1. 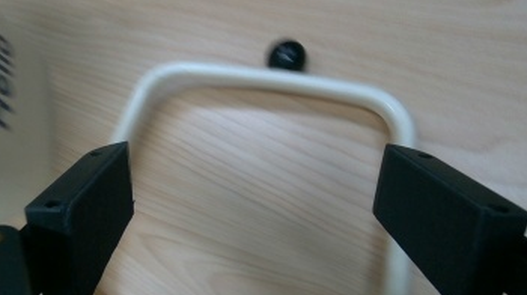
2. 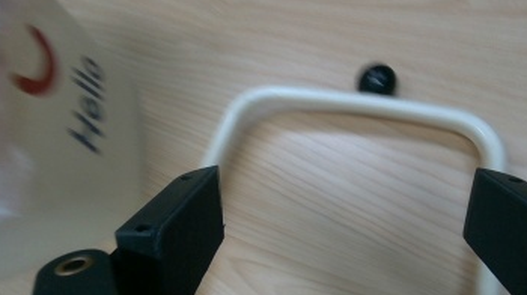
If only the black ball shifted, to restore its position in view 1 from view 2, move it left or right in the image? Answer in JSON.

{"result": "left"}

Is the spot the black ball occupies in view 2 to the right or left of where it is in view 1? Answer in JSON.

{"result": "right"}

